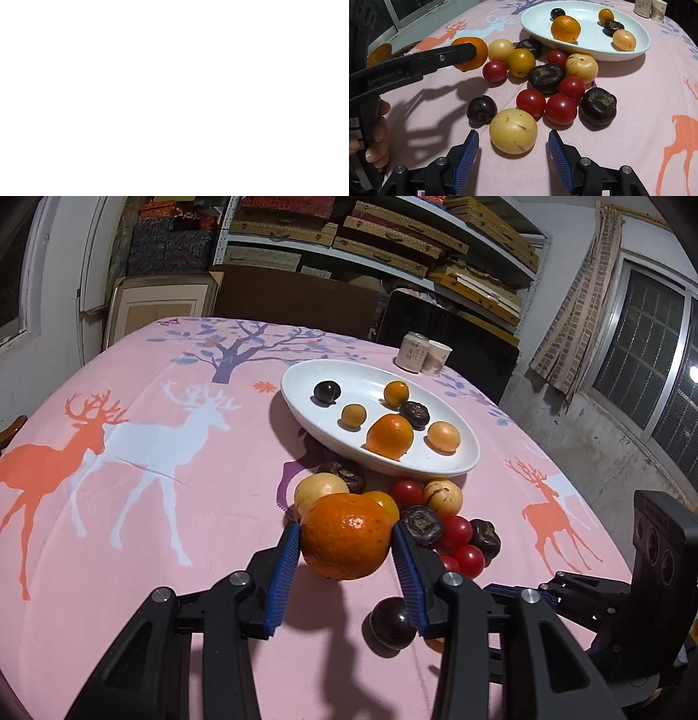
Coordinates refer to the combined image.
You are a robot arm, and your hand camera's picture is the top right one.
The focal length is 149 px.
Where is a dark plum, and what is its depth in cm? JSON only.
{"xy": [481, 109], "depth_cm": 14.6}
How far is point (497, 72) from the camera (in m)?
0.186
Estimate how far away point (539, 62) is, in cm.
21.5
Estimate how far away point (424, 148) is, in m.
0.146
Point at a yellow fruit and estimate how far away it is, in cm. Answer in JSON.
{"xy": [513, 134], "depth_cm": 11.4}
